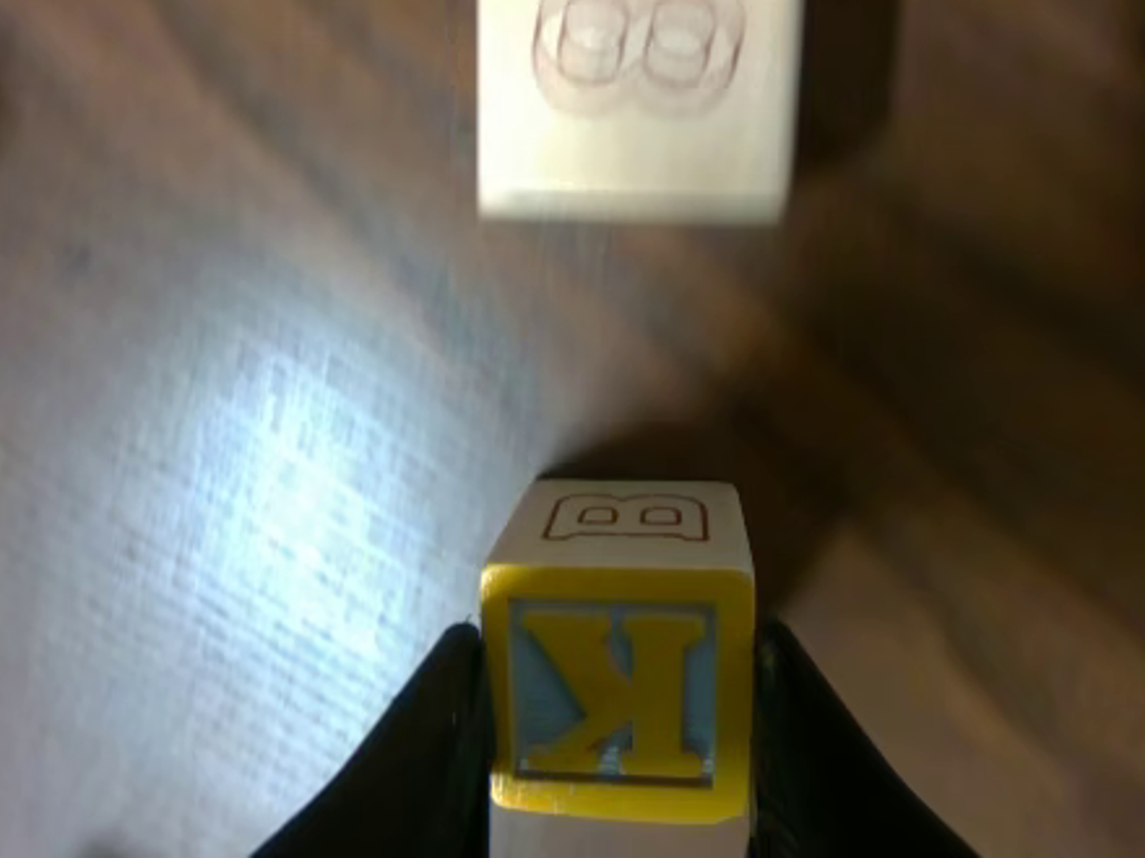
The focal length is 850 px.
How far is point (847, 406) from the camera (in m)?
0.113
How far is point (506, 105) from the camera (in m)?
0.078
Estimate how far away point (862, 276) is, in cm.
10.9
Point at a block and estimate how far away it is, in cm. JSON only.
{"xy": [638, 11], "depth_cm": 7.6}
